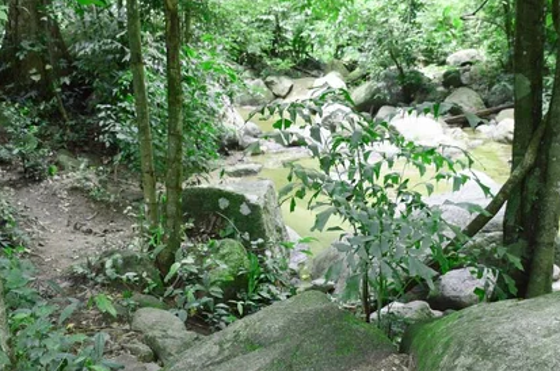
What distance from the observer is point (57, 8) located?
24.6 ft

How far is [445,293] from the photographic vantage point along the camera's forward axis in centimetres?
486

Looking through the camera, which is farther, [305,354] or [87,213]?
[87,213]

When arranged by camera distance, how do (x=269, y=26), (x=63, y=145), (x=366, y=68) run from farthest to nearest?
(x=269, y=26) → (x=366, y=68) → (x=63, y=145)

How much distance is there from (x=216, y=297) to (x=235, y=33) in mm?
6980

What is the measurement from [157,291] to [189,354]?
1322 mm

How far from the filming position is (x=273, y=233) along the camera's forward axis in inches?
224

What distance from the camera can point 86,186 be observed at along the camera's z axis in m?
6.42

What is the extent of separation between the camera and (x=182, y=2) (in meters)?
6.31

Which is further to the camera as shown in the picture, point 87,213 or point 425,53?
point 425,53

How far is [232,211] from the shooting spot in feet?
17.9

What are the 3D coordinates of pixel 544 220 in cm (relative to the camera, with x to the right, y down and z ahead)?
(163, 22, 322)

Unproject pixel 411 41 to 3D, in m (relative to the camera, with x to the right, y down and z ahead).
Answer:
(3.82, -4.20, 15.36)

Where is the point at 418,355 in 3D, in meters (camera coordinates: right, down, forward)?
(0.64, 0.78, 2.46)

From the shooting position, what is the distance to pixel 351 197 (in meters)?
2.84

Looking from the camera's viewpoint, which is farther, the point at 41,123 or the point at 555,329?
the point at 41,123

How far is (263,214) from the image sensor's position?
5495 mm

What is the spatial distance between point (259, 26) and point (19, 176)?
1534 centimetres

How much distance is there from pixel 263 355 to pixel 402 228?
0.92m

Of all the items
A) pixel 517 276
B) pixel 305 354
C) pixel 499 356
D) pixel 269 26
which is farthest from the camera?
pixel 269 26

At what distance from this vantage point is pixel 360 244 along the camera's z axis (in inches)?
99.1

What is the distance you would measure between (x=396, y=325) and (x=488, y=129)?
36.2 ft

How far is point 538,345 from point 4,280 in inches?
92.1
